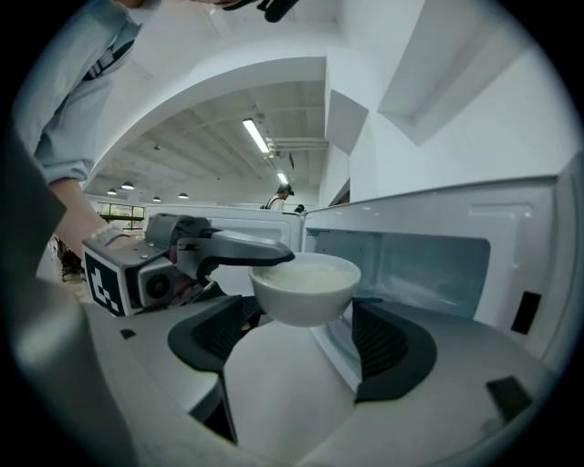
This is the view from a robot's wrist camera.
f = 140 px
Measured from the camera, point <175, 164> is 343.9 cm away.
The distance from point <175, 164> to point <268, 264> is 550.4 cm.
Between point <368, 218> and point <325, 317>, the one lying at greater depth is point <368, 218>.
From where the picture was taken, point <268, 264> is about 12.8 cm away.
